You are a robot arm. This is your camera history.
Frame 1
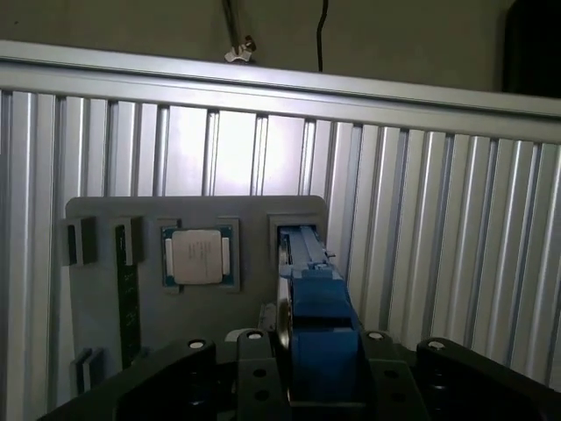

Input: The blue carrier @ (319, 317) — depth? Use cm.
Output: roughly 12.1 centimetres
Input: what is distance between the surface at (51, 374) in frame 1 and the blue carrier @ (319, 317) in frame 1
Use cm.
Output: roughly 28.3 centimetres
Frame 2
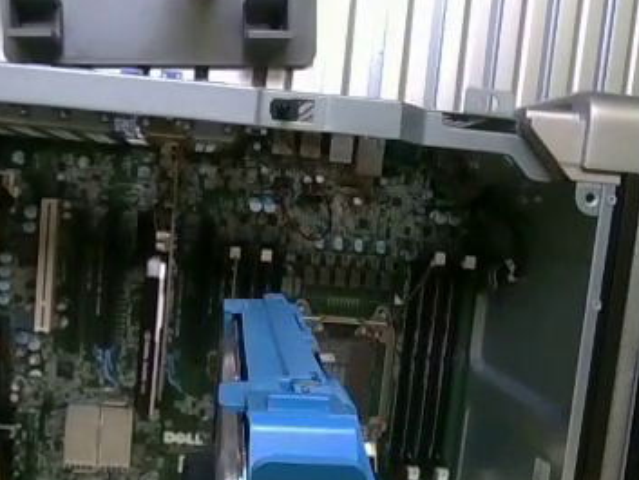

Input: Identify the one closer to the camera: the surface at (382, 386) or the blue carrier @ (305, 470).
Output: the blue carrier @ (305, 470)
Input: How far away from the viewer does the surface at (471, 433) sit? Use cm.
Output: roughly 49.9 centimetres
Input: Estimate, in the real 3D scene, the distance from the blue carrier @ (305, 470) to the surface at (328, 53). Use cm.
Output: roughly 41.2 centimetres
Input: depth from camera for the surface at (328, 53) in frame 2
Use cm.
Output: roughly 49.0 centimetres
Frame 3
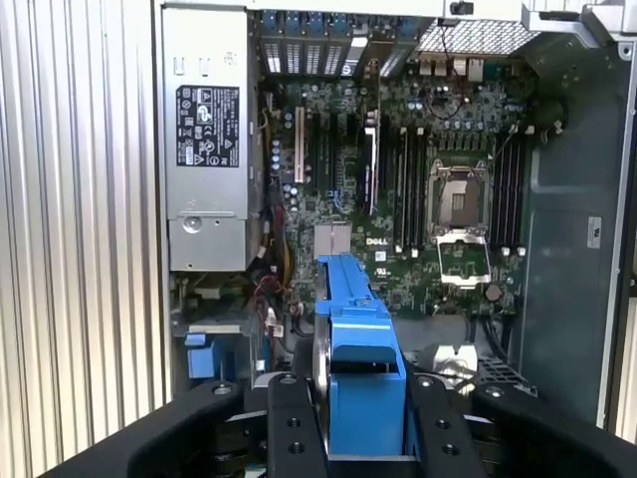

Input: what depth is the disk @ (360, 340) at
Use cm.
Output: roughly 11.2 centimetres
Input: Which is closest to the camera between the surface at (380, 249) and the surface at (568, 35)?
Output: the surface at (568, 35)
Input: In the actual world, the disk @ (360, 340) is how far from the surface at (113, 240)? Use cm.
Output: roughly 46.3 centimetres
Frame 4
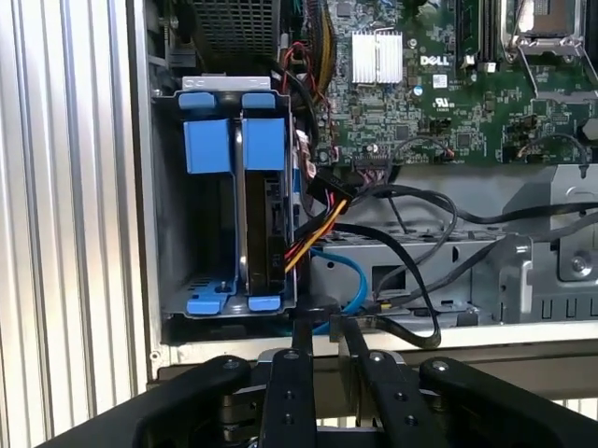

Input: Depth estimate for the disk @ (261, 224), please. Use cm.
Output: roughly 19.6 centimetres
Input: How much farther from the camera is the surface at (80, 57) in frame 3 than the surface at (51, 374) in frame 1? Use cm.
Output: 17.2 centimetres
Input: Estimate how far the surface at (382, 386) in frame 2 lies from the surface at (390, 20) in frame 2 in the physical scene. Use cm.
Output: roughly 24.7 centimetres
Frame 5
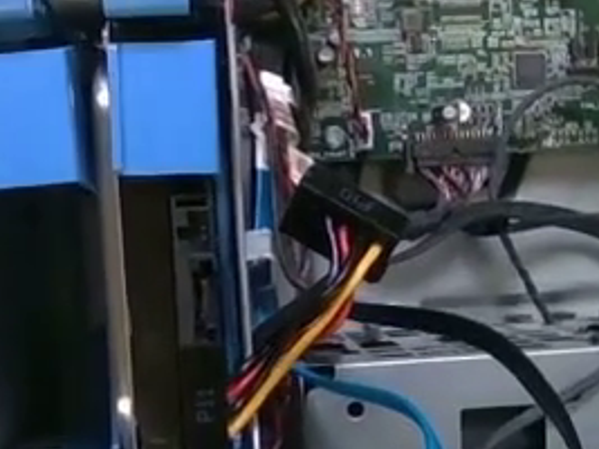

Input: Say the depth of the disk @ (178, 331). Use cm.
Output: roughly 18.3 centimetres
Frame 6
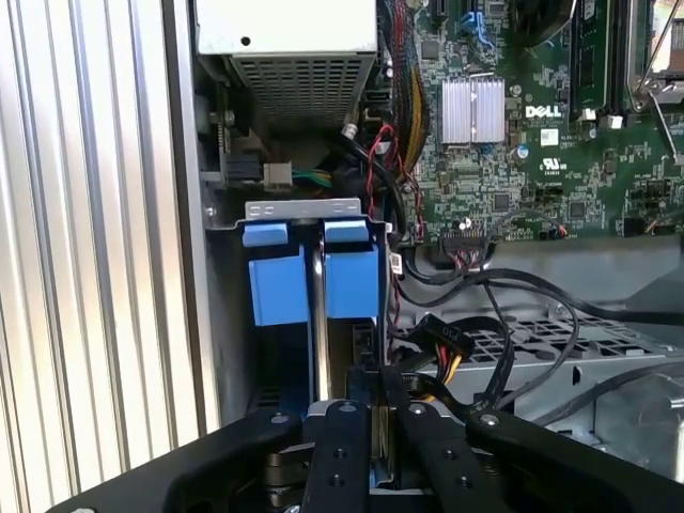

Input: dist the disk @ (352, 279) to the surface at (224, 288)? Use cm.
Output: roughly 5.6 centimetres
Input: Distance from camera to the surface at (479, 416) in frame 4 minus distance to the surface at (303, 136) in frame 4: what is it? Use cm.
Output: roughly -18.4 centimetres
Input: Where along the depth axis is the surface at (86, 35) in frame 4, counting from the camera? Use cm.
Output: roughly 32.4 centimetres
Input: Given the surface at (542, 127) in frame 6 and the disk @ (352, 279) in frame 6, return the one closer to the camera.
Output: the disk @ (352, 279) in frame 6
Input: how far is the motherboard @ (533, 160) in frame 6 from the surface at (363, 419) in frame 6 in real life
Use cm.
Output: roughly 26.3 centimetres
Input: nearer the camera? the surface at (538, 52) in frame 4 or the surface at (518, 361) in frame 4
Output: the surface at (518, 361) in frame 4
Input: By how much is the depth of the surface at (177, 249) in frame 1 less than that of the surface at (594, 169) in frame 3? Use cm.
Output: 12.2 centimetres
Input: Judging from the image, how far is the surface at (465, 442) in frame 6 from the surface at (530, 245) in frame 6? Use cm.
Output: roughly 26.2 centimetres
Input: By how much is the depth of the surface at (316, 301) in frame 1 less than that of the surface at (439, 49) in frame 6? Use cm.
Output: 16.3 centimetres
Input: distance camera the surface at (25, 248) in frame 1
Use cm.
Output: roughly 27.7 centimetres
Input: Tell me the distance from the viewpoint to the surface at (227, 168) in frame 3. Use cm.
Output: roughly 32.2 centimetres
